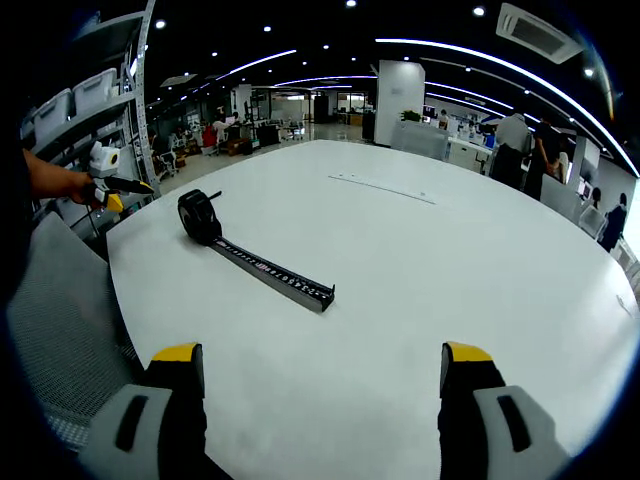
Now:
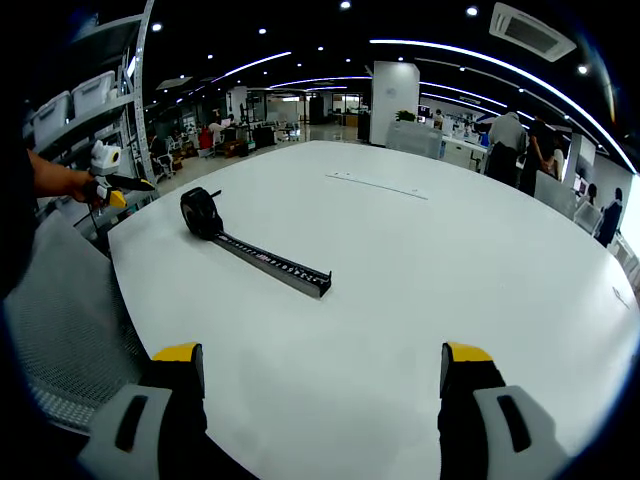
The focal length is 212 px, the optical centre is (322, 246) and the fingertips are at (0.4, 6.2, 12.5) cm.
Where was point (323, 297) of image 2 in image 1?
[325, 311]
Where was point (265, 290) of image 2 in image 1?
[265, 302]
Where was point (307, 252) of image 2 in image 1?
[309, 261]
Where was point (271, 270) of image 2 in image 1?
[271, 281]
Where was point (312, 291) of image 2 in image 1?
[314, 305]
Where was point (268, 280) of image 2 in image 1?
[268, 291]
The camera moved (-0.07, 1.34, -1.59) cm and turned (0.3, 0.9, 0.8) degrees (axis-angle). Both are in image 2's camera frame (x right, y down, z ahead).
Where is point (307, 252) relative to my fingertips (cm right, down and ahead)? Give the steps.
Same point in image 1: (309, 261)
Lens distortion: small
Without the rotation = (309, 261) rotated by (-0.3, -0.9, -0.8) degrees = (306, 262)
Disparity in y = 262 - 252 = 10 px
Pixels from centre = 262 - 246 = 16 px
Depth = (focal length × move down - pixels from centre × move ahead) / disparity = (212 × 1.34 - 16 × (-1.59)) / 10 = (284.08 - (-25.44)) / 10 = 309.52 / 10 = 31.0 cm
Right of the camera = (x - centre x) × depth / focal length = (307 - 322) × 31.0 / 212 = -2.2 cm
Down from the camera = (y - centre y) × depth / focal length = (252 - 246) × 31.0 / 212 = 0.9 cm
Offset = (right, down, depth) - fingertips = (-2.2, 0.9, 31.0) - (0.4, 6.2, 12.5) = (-2.6, -5.3, 18.5) cm
Between the fingers? no
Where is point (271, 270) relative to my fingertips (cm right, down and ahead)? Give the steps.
Same point in image 1: (271, 281)
Lens distortion: small
Without the rotation = (271, 281) rotated by (-0.3, -0.9, -0.8) degrees = (268, 283)
Disparity in y = 283 - 270 = 13 px
Pixels from centre = 283 - 246 = 37 px
Depth = (focal length × move down - pixels from centre × move ahead) / disparity = (212 × 1.34 - 37 × (-1.59)) / 13 = (284.08 - (-58.83)) / 13 = 342.91 / 13 = 26.4 cm
Right of the camera = (x - centre x) × depth / focal length = (271 - 322) × 26.4 / 212 = -6.4 cm
Down from the camera = (y - centre y) × depth / focal length = (270 - 246) × 26.4 / 212 = 3.0 cm
Offset = (right, down, depth) - fingertips = (-6.4, 3.0, 26.4) - (0.4, 6.2, 12.5) = (-6.8, -3.2, 13.9) cm
Between the fingers? no
